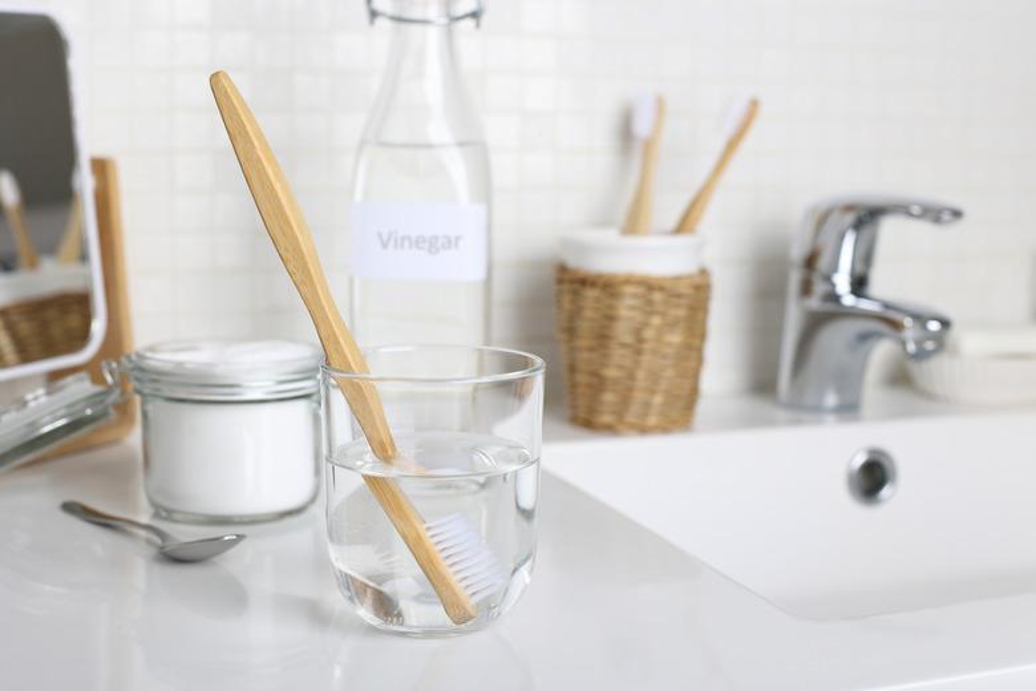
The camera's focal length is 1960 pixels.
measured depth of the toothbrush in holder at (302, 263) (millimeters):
658
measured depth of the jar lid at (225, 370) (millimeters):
772
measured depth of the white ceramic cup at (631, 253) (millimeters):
973
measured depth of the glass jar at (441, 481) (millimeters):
656
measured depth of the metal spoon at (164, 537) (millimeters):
746
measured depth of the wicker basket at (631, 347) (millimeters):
979
